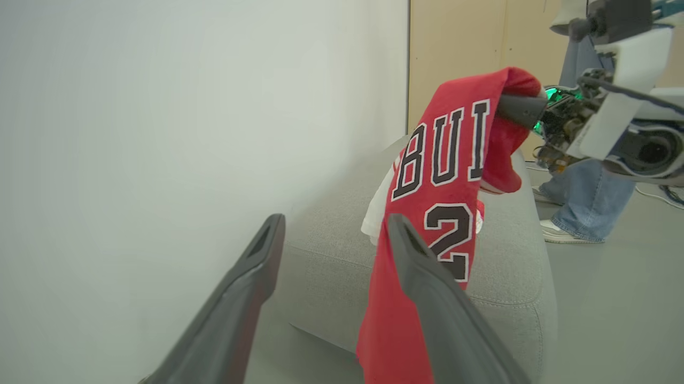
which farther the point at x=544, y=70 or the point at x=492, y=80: point at x=544, y=70
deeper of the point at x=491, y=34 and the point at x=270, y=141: point at x=491, y=34
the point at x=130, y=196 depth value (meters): 0.572
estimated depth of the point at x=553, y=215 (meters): 1.076
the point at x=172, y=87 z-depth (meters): 0.611
